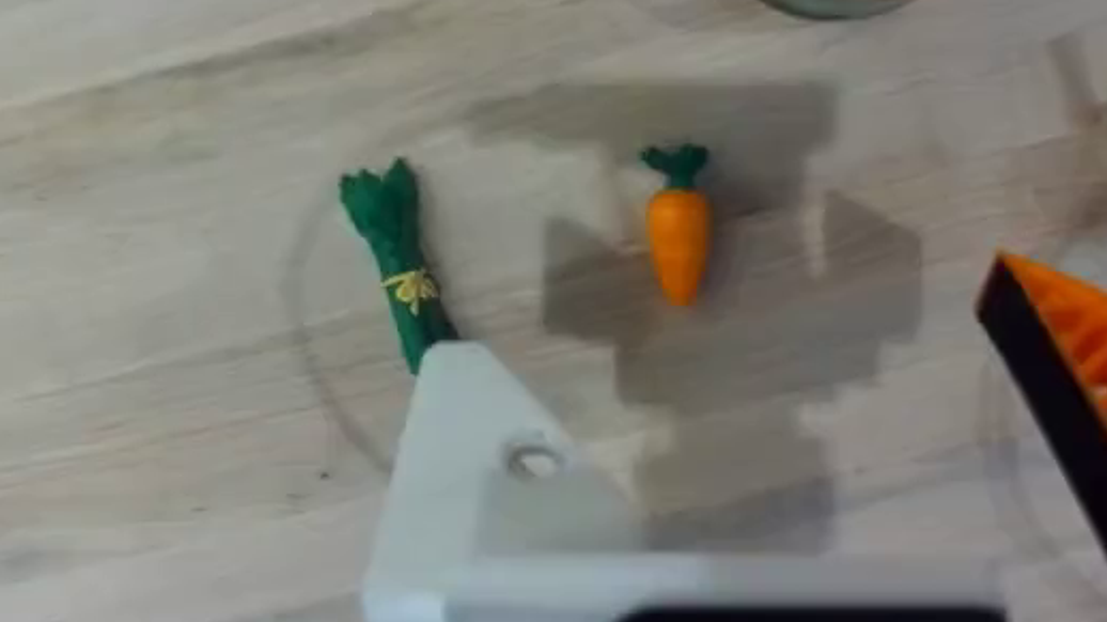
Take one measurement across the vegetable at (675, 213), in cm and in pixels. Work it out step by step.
True size ≈ 7.6 cm
Opposite edges: (673, 146), (680, 304)
Apparent size = √((680 − 673)² + (304 − 146)²) = 158 px
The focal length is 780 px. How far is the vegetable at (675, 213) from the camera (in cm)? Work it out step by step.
Depth = focal length × true size ÷ apparent size = 780 × 7.6 ÷ 158 = 37.5 cm
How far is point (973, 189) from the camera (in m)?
0.39
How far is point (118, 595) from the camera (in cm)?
39.0
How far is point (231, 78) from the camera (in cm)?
38.9
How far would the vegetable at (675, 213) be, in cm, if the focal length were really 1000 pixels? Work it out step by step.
Depth = focal length × true size ÷ apparent size = 1000 × 7.6 ÷ 158 = 48.1 cm
